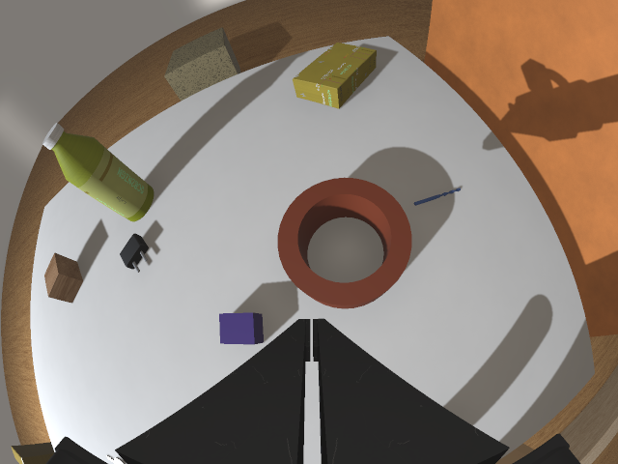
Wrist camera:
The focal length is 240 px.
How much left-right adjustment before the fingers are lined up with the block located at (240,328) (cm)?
left by 6.3 centimetres
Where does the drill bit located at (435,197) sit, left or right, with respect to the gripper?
right
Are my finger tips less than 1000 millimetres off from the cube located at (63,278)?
yes
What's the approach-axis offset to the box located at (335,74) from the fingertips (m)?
about 0.237 metres
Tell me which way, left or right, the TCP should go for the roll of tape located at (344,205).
right
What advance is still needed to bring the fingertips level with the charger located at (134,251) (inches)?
about 6.5 inches
